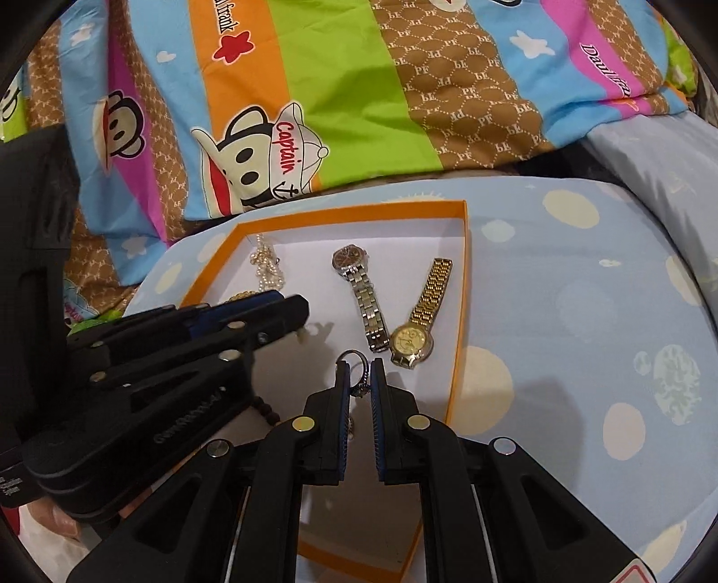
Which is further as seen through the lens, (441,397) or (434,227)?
(434,227)

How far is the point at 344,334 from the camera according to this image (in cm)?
16.7

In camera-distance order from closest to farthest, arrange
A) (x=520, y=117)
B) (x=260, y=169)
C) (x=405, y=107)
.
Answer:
(x=520, y=117)
(x=405, y=107)
(x=260, y=169)

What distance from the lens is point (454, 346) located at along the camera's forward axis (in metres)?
0.138

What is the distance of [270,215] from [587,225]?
0.309m

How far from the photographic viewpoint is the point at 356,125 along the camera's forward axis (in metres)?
0.312

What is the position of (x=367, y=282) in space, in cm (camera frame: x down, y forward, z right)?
(-1.2, 17.9, 0.4)

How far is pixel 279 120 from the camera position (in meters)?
0.319

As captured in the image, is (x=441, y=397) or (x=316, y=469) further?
(x=441, y=397)

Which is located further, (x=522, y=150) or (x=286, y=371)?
(x=522, y=150)

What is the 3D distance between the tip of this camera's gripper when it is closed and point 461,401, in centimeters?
4.9

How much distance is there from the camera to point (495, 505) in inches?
1.96

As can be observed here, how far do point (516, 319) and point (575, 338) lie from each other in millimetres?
37

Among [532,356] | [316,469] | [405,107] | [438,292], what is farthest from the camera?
[405,107]

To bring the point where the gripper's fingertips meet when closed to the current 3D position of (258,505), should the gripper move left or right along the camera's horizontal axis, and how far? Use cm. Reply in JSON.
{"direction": "left", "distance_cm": 2.3}

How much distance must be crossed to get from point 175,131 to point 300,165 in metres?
0.282

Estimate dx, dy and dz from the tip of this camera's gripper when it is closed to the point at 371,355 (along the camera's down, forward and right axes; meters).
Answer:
(-0.007, 0.023, 0.005)

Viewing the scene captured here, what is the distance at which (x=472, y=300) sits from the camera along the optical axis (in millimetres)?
152

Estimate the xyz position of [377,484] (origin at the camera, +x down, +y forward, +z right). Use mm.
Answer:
(84, 109, 8)

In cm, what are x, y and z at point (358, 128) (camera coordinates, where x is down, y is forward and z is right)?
(-22.6, 31.3, -0.3)

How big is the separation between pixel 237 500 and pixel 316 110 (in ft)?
1.302

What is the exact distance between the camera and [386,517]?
0.097m

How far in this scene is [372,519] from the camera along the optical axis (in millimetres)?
98

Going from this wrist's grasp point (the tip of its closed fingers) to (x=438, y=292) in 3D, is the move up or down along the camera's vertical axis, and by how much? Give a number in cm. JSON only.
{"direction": "up", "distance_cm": 4.2}

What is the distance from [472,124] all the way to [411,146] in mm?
83

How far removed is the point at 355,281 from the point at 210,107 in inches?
14.86

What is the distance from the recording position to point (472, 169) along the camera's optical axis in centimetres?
28.2
